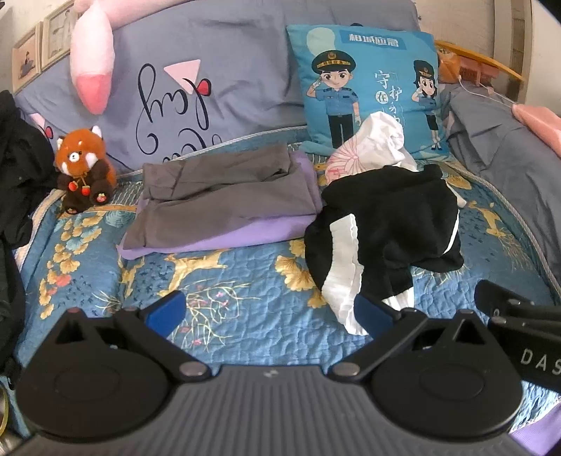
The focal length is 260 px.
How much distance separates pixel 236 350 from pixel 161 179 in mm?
341

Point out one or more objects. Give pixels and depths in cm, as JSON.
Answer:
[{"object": "quilted bed", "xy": [245, 316], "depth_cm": 34.5}, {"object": "purple garment", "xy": [217, 238], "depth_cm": 41.9}]

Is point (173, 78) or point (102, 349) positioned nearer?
point (102, 349)

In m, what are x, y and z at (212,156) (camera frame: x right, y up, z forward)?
(-0.116, 0.151, 0.516)

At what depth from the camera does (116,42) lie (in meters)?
0.52

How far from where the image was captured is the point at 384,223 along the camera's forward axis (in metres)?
0.33

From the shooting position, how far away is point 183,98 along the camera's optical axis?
2.055 ft

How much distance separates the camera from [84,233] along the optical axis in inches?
21.07

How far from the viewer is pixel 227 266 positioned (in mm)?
409

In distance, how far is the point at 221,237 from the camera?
419 millimetres

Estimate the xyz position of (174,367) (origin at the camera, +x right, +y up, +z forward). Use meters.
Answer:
(-0.025, -0.036, 0.061)

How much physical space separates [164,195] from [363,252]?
357 millimetres

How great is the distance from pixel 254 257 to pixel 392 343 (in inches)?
13.70

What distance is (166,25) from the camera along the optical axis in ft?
1.68

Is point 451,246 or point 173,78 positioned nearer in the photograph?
point 451,246

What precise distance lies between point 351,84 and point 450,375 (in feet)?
2.04

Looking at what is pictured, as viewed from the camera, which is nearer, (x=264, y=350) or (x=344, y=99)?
(x=264, y=350)

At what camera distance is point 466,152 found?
524 millimetres
